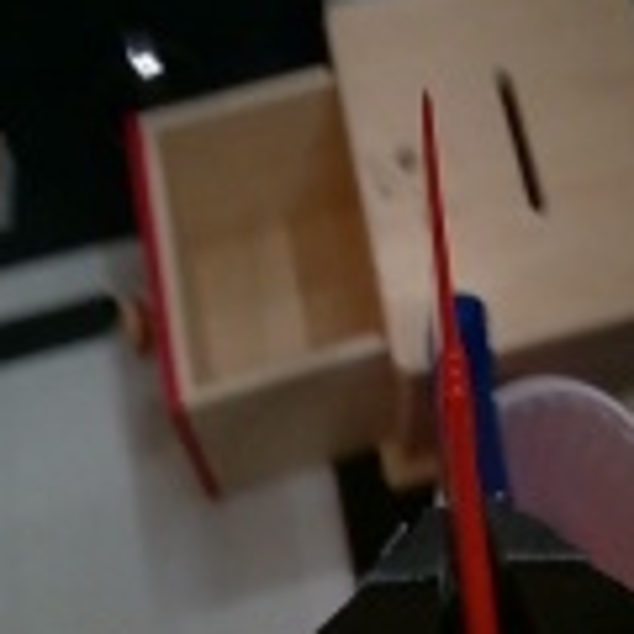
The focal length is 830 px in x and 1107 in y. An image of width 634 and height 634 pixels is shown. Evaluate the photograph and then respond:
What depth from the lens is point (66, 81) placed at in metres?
0.519

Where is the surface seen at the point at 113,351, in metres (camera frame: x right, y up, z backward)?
(-0.106, -0.015, -0.456)

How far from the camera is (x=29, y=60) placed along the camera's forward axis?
1.721 feet

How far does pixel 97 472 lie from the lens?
1.417ft

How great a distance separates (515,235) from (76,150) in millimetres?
268

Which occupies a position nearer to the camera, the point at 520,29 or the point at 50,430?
the point at 520,29

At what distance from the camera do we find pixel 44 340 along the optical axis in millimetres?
459

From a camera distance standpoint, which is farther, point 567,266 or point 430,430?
point 430,430

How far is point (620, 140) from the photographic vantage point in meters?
0.372

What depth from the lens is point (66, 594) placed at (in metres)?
0.410

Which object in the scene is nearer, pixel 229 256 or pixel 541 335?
pixel 541 335

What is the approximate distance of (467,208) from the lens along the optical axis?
36.1 centimetres

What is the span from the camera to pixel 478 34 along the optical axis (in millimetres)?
394

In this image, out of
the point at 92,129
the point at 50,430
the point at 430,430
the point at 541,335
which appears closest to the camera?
the point at 541,335

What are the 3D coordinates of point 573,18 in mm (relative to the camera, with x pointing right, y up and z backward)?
(123, 107, -397)

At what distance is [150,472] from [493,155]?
208 millimetres

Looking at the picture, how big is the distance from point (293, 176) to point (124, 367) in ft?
0.382

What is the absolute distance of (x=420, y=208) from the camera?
0.361m

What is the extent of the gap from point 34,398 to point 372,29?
22.2 centimetres

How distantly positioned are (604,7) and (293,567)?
255 mm

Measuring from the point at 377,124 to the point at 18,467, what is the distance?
22.2cm

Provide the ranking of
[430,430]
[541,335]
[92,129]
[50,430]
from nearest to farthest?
[541,335]
[430,430]
[50,430]
[92,129]

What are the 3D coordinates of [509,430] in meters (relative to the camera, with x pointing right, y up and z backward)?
(0.084, -0.037, -0.353)
